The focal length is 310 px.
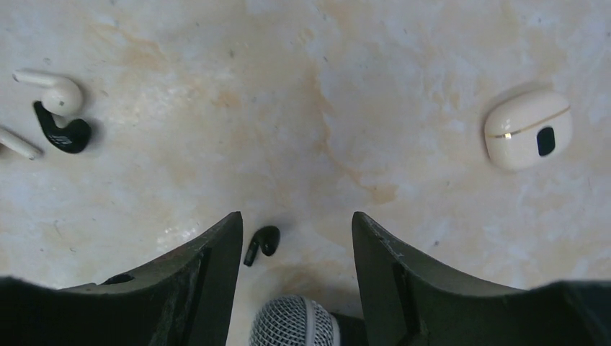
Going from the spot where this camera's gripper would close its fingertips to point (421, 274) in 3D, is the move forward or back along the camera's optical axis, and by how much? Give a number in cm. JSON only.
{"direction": "back", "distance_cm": 7.4}

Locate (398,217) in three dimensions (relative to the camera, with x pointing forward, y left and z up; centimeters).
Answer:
(21.0, -6.2, -2.8)

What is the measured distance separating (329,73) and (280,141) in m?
0.049

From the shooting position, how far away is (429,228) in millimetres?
217

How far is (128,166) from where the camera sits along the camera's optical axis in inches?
6.83

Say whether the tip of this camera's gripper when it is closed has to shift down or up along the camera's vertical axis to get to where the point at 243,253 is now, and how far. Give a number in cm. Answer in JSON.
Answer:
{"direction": "down", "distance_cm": 2.9}

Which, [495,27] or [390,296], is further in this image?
[495,27]

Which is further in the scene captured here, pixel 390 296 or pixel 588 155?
pixel 588 155

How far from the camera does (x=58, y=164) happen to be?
0.549 feet

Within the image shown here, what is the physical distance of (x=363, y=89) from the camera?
0.186 metres

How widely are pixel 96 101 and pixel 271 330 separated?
0.156 metres

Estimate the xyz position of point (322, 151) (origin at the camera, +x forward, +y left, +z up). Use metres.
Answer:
(0.191, -0.010, 0.015)

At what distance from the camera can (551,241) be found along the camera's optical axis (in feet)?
0.782

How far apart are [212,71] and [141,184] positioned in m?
0.076

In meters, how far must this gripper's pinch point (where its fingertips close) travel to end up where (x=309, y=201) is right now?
0.048

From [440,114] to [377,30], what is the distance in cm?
6.6

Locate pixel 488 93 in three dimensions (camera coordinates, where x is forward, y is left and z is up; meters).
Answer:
(0.201, -0.119, 0.053)

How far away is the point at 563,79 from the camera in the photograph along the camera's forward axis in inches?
8.20

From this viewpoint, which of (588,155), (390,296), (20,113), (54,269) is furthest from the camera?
(588,155)

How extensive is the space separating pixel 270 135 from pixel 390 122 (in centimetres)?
7.5

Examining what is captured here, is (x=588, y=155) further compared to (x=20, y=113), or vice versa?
(x=588, y=155)

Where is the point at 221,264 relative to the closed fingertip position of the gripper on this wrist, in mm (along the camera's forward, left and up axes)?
(-43, 25, -10)

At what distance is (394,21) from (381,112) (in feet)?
0.172

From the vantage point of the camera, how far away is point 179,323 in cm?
7.1

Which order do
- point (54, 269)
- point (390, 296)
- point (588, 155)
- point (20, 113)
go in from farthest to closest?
point (588, 155), point (54, 269), point (20, 113), point (390, 296)

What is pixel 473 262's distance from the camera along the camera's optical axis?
230 mm

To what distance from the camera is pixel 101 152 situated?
0.557 ft
